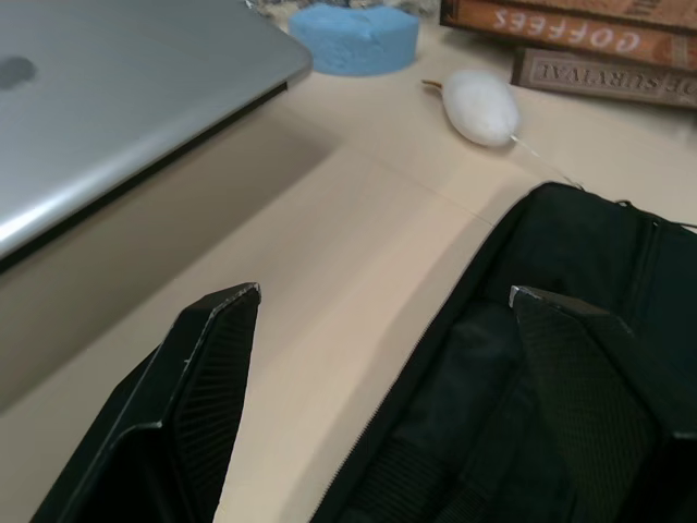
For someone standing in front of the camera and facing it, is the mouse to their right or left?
Left.
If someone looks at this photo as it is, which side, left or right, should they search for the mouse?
Right.
